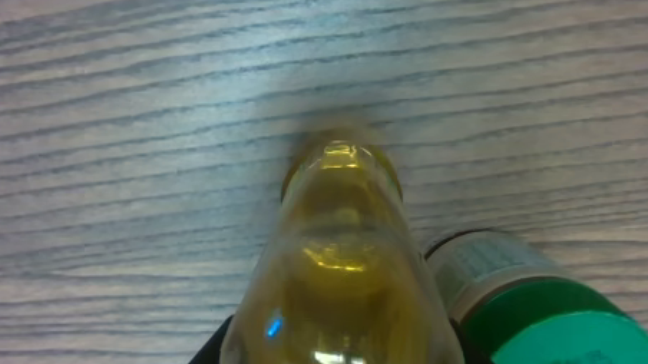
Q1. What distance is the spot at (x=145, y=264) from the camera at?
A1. About 20.8 cm.

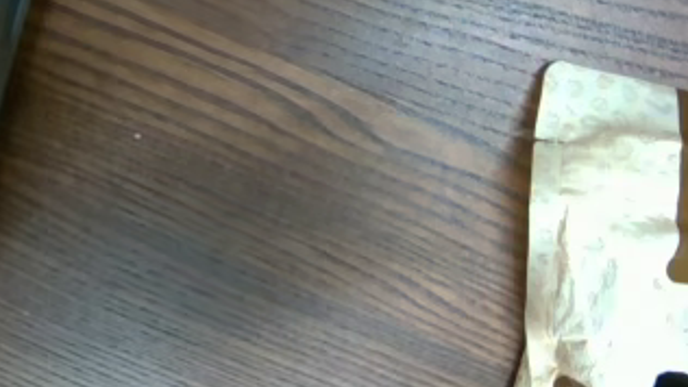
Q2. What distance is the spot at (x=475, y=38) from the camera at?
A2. About 23.6 cm.

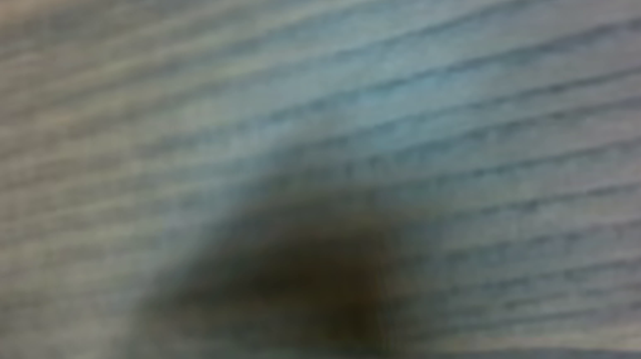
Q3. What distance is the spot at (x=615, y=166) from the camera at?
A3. About 12.8 cm.

